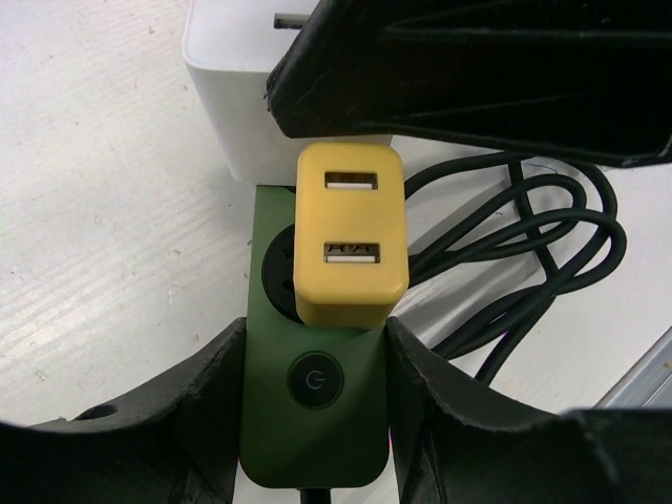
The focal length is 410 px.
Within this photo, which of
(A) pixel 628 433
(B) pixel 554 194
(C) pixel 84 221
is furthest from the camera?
(B) pixel 554 194

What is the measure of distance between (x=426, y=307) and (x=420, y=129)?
141 mm

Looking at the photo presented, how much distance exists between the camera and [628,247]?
258mm

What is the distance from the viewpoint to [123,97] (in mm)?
186

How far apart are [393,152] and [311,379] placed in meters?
0.07

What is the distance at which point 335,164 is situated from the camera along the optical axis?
0.09 meters

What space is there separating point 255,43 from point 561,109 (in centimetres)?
6.7

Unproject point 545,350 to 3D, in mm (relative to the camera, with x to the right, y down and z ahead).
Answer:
(116, 54, 233)

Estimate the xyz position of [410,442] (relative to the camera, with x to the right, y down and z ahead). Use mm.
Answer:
(14, 40, 87)

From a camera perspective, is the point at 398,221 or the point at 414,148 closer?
the point at 398,221

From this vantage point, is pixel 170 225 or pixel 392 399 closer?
pixel 392 399

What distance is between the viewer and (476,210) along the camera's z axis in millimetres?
223

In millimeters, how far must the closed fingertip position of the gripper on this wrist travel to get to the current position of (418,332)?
81

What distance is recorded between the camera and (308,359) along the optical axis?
123 millimetres

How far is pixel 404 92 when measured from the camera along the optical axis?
8.3 centimetres

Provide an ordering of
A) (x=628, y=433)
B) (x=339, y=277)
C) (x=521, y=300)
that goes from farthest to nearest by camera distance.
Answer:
(x=521, y=300), (x=339, y=277), (x=628, y=433)

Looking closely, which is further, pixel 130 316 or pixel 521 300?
pixel 521 300

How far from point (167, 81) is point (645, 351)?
1.027ft

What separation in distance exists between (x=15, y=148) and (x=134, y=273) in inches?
2.82

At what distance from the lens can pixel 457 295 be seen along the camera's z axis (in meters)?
0.22

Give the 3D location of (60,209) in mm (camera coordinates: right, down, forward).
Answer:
(-121, -20, 174)

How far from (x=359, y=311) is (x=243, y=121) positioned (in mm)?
58

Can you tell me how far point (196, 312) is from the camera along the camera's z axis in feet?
0.60

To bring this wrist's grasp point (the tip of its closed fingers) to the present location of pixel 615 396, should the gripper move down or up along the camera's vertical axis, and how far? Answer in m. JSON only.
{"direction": "down", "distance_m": 0.060}

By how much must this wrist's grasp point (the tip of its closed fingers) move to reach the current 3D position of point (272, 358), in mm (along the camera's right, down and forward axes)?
(-13, 7, -24)

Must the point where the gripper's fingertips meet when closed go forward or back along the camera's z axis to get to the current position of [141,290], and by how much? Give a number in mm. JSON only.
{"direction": "forward", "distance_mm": 31}

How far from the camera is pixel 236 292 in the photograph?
0.623 ft
